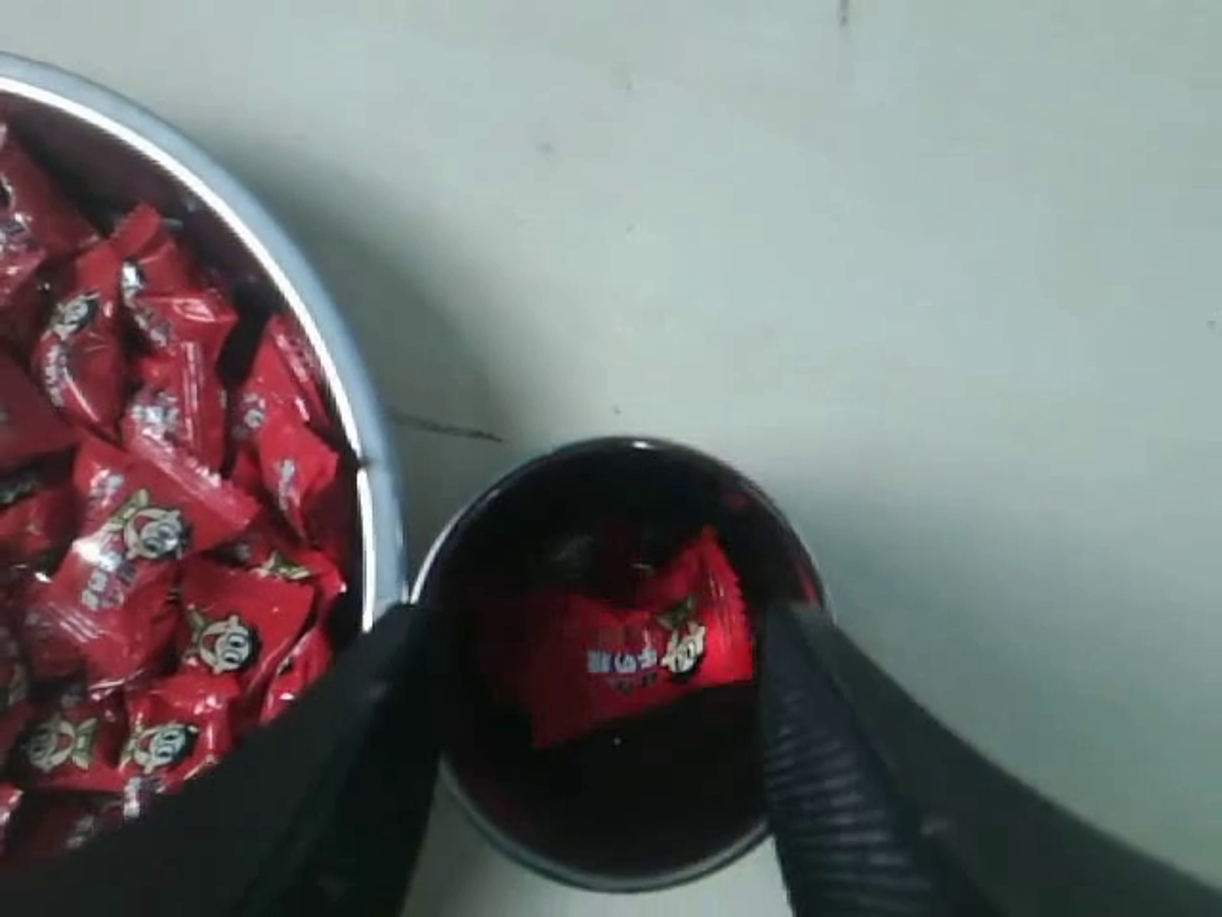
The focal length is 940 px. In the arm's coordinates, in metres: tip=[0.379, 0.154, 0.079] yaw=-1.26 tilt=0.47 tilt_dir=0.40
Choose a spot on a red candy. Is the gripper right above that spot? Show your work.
Red candy: pixel (31, 428)
Where the gripper would land: (610, 623)
Gap right in the image ≈ -0.125 m
Gap up in the image ≈ 0.036 m
Image right, in the arm's axes = (cos(yaw), sin(yaw)) = (cos(-1.26), sin(-1.26)) = (0.306, -0.952)
Image up, in the arm's axes = (-sin(yaw), cos(yaw)) = (0.952, 0.306)
Move = gap right × image right + gap up × image up = -0.125 × (0.306, -0.952) + 0.036 × (0.952, 0.306) = (-0.004, 0.130) m
Goal = tip + move = (0.379, 0.154) + (-0.004, 0.130) = (0.375, 0.284) m
Distance to move = √((-0.004)² + 0.130²) = 0.130 m
Lined up (within 0.02 m)? 0.130 ≥ 0.02, so no
